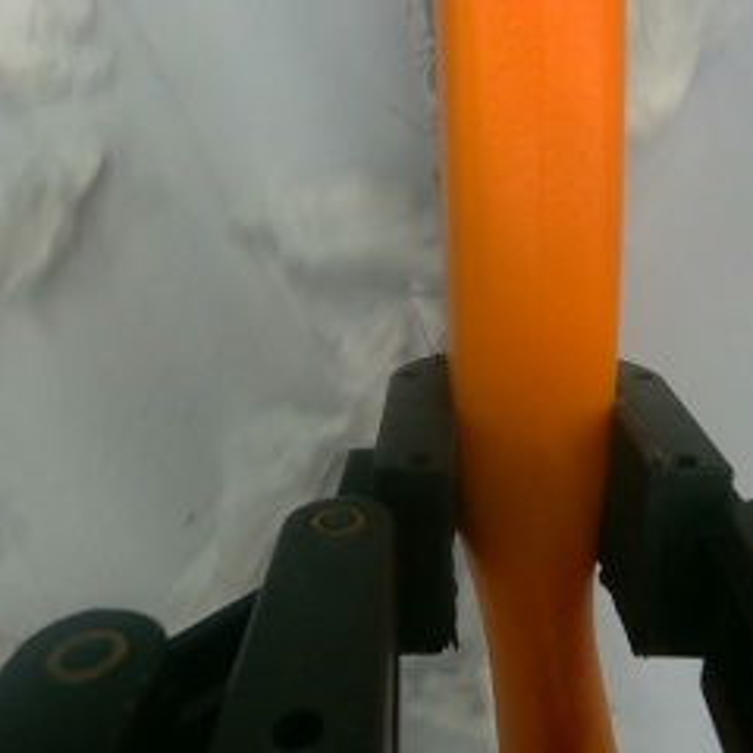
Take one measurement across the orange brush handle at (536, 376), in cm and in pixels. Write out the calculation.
Physical size ≈ 2.1 cm
Edges: (453, 376), (613, 376)
Size in the image = 613 - 453 = 160 px
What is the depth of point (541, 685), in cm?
9.6
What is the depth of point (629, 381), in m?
0.10
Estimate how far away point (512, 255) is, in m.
0.08
